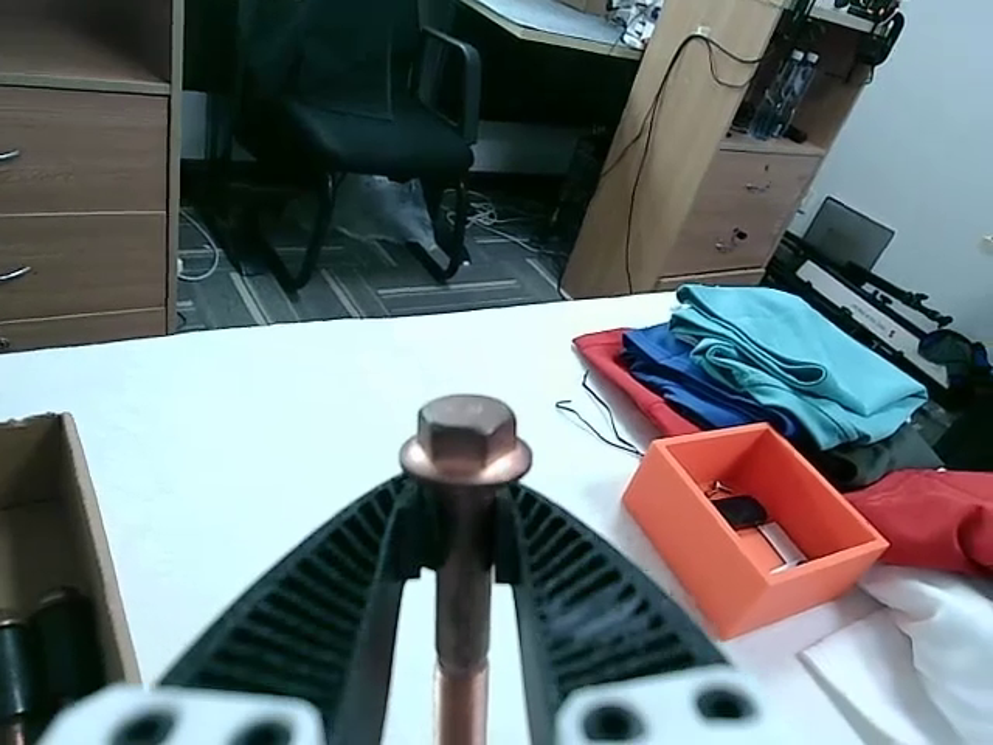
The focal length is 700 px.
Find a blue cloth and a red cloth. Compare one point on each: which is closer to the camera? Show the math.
Blue cloth: pixel (761, 340), depth ≈ 51.7 cm
Red cloth: pixel (601, 348), depth ≈ 57.0 cm
Compare the depths: 51.7 < 57.0
Answer: blue cloth
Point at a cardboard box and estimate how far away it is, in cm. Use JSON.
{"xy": [722, 565], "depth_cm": 38.0}
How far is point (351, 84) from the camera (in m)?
1.936
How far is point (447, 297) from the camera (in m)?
2.091
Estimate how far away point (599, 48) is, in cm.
207.9
